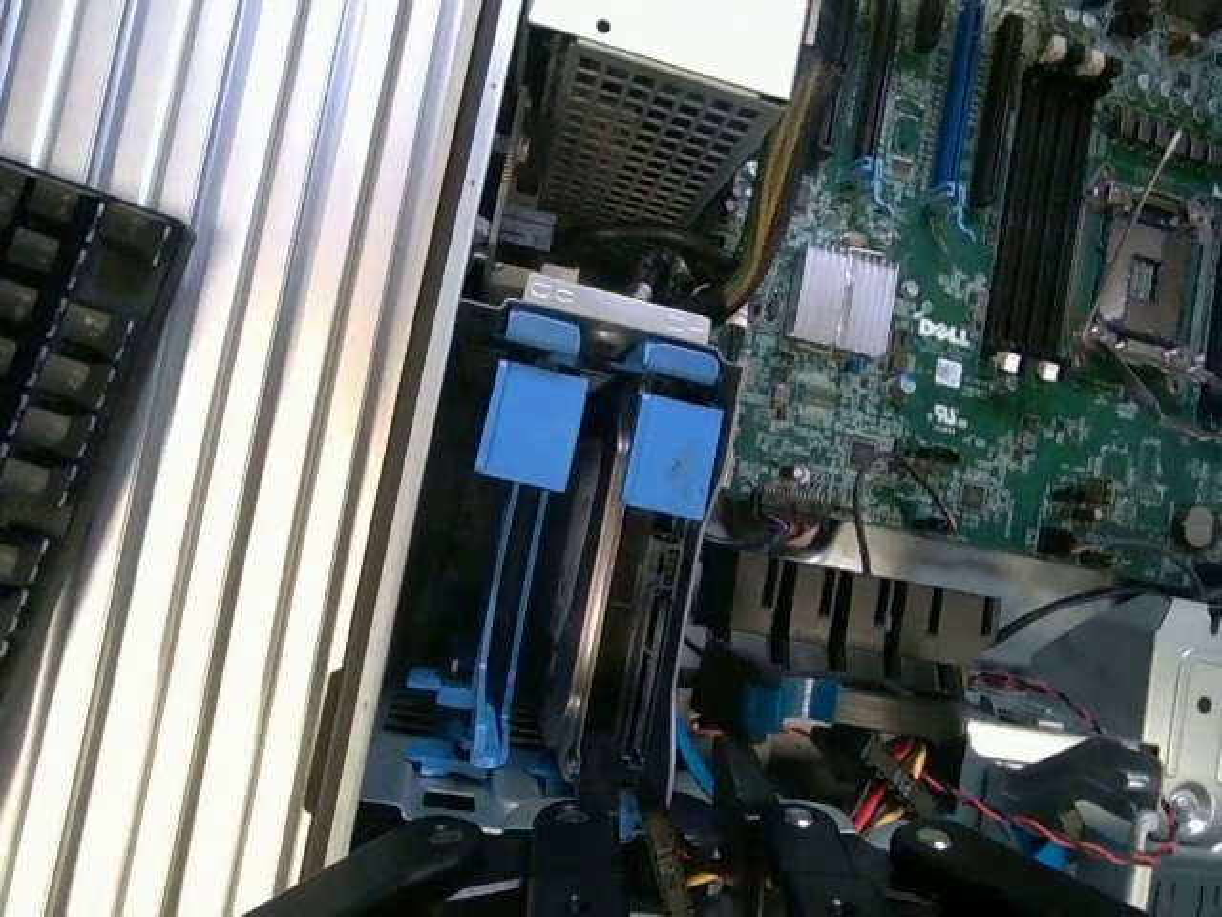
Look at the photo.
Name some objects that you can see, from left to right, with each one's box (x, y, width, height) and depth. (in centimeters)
silver heat sink: [540, 40, 243, 185]; 19.7 cm
green motherboard: [731, 0, 491, 585]; 34.8 cm
silver heat sink: [789, 245, 108, 112]; 31.8 cm
black RAM slot: [810, 0, 49, 164]; 32.5 cm
black RAM slot: [853, 0, 46, 159]; 32.6 cm
black RAM slot: [970, 15, 53, 193]; 33.8 cm
black RAM slot: [985, 48, 134, 311]; 34.3 cm

